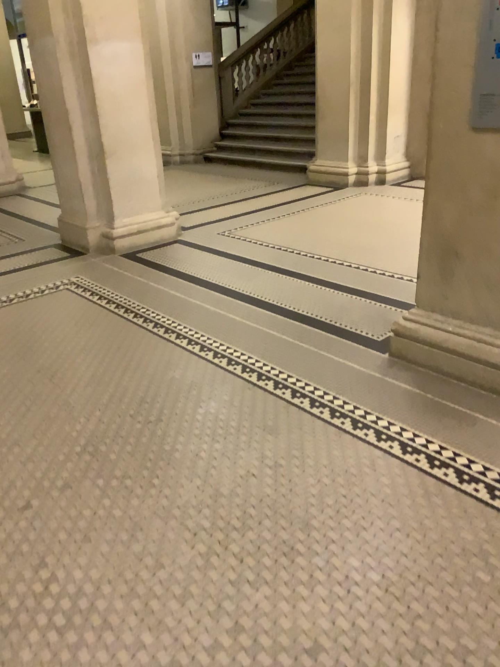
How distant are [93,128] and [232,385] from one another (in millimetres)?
3102

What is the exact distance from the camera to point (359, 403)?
2.62 metres

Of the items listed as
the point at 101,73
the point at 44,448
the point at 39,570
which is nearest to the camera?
the point at 39,570

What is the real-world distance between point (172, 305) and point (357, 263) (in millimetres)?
1550

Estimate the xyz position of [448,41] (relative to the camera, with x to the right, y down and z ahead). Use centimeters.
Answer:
(84, -120, 233)

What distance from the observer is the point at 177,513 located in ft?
6.66

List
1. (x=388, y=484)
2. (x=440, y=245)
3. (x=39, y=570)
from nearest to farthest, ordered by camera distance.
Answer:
(x=39, y=570)
(x=388, y=484)
(x=440, y=245)

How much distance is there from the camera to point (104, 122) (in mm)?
4914

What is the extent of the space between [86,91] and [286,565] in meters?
4.29

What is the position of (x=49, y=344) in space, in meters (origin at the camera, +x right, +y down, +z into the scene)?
(-1.23, 0.11, 3.42)

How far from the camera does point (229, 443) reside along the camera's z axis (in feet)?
7.92

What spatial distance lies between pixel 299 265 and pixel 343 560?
9.81ft

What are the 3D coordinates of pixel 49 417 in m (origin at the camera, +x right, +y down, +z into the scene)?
(-0.96, 0.44, 2.68)

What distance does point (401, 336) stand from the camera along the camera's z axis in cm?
296

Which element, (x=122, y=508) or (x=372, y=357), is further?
(x=372, y=357)

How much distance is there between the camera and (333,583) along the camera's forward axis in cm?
171

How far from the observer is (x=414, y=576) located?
5.65ft

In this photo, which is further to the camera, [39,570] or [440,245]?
[440,245]

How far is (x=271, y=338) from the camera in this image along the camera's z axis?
10.8ft

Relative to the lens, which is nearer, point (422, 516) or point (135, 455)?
point (422, 516)

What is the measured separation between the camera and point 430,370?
9.43ft

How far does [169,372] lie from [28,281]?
2.14 m

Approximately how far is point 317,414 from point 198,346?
0.97 metres
